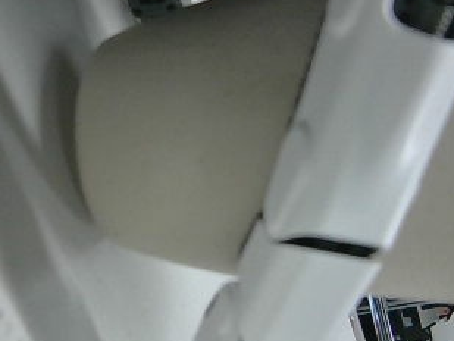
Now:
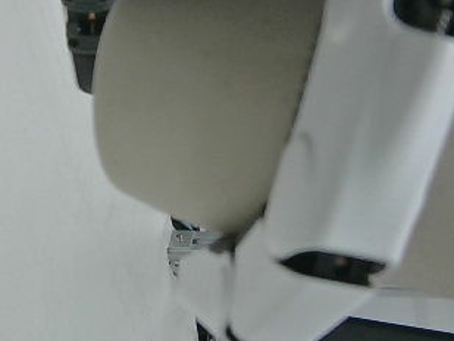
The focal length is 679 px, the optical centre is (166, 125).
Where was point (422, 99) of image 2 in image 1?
moved
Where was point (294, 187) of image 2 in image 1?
moved
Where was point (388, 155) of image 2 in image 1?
moved
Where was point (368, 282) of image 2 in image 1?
on the gripper
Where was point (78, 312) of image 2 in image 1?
out of view
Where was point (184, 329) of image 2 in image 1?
out of view
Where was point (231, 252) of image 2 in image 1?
on the gripper
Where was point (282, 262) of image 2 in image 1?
on the gripper
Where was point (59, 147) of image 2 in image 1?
out of view
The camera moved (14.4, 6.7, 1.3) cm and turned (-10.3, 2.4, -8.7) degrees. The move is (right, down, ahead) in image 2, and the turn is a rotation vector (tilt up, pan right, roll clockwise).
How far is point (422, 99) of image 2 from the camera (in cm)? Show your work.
Match in image 1: it moved, so can't triangulate
Depth ~ 7.8 cm
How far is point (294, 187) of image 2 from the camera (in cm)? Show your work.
Match in image 1: it moved, so can't triangulate
Depth ~ 8.9 cm
